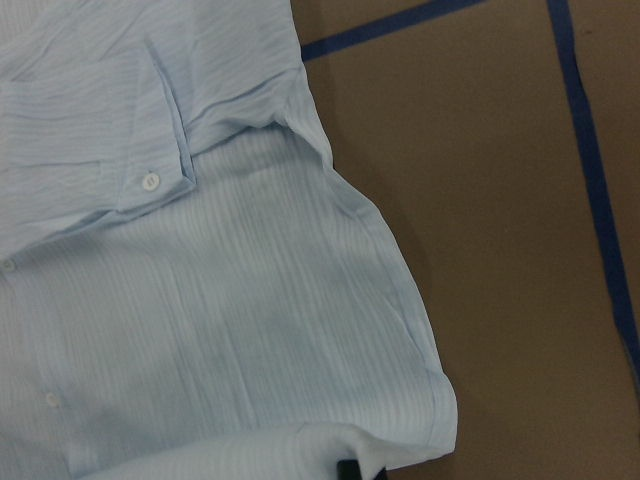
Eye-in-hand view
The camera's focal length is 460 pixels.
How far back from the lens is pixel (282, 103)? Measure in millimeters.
278 millimetres
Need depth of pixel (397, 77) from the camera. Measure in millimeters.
273 millimetres
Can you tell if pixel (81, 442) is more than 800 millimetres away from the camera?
No
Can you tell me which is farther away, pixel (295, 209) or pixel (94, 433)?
Pixel (94, 433)
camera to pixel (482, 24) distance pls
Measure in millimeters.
258 millimetres
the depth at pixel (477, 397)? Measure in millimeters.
268 millimetres
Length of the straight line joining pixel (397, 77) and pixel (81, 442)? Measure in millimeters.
340 millimetres
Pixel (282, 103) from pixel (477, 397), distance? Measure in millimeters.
208 millimetres
